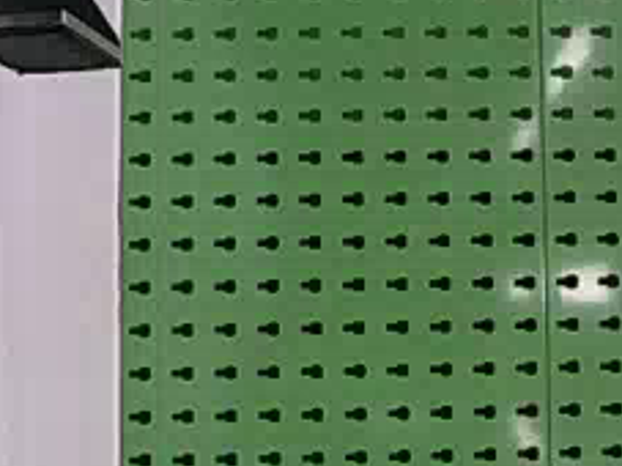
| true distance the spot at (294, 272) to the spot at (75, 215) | 24.0 centimeters |
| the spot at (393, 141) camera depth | 70.8 centimeters |
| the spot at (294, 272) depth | 70.4 centimeters |
